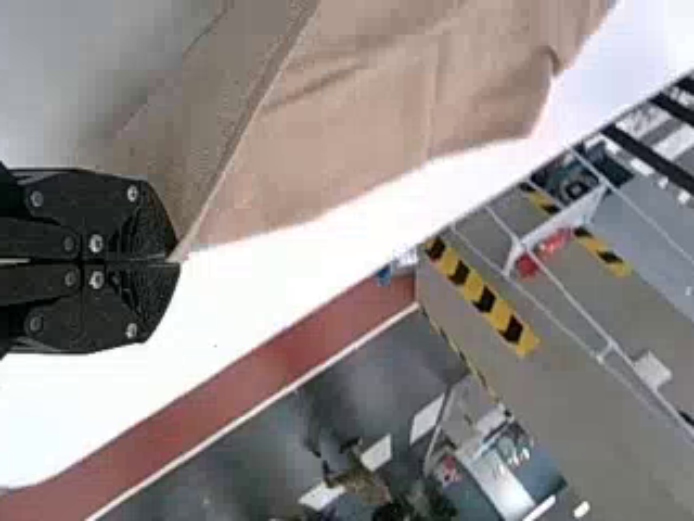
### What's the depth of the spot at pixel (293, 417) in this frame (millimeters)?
Its depth is about 3640 mm.

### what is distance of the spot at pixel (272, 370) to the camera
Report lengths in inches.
Estimated at 109.8 in.

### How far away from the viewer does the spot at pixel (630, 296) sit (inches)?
Around 89.3 in.

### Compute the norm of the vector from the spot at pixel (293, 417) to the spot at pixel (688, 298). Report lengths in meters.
Straight line: 2.673 m.

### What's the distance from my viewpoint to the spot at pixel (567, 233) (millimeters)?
It's 2226 mm away.

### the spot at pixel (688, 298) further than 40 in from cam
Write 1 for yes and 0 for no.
1

